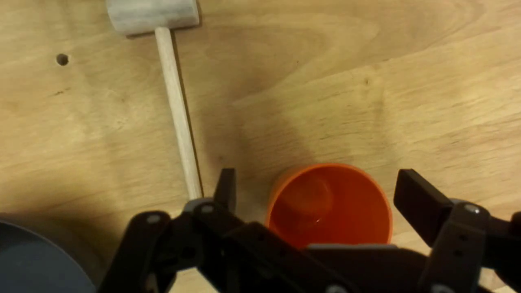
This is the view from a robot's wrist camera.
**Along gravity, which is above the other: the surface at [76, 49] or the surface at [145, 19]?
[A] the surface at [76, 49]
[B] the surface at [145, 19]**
[B] the surface at [145, 19]

